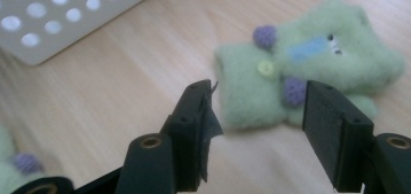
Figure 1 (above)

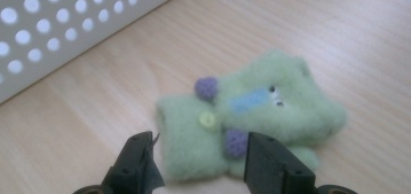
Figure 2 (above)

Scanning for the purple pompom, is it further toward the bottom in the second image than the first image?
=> yes
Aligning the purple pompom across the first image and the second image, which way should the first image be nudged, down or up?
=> down
